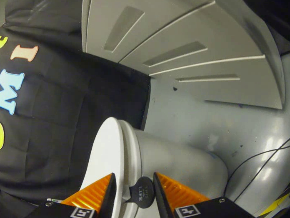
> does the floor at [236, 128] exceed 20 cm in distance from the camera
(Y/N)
Y
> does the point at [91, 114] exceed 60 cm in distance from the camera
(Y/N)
Y
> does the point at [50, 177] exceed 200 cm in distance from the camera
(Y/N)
N
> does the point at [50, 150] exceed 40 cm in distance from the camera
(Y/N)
Y
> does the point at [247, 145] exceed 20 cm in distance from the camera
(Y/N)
Y
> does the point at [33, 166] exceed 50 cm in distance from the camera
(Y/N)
Y
